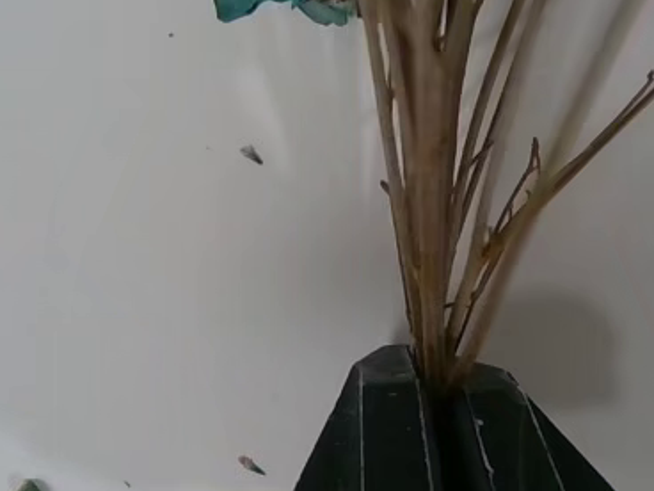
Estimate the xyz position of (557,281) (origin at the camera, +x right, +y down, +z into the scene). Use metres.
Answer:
(0.034, 0.005, 0.102)

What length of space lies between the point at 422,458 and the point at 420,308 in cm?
2.3

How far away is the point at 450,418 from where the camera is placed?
78 mm

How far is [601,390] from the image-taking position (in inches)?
4.07

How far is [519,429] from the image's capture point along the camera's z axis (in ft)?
0.237

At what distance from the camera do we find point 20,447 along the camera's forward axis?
0.410 feet

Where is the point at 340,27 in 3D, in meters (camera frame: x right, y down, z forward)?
(0.002, -0.033, 0.109)

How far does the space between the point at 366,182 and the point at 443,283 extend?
1.14 inches

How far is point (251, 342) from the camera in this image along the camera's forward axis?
11.6cm

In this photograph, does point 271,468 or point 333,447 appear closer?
point 333,447

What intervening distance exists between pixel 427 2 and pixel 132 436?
8.6cm

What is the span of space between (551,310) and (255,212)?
4.8cm

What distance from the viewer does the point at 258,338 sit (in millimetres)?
115

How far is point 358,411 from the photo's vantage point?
76mm

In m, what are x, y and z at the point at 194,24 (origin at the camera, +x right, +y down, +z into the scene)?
(-0.020, -0.034, 0.112)

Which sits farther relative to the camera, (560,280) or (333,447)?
(560,280)

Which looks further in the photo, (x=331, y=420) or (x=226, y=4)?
(x=226, y=4)

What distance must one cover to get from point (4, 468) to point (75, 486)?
1.3 cm

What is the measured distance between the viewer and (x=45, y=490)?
128mm

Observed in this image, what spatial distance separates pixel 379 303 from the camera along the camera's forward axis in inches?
4.35
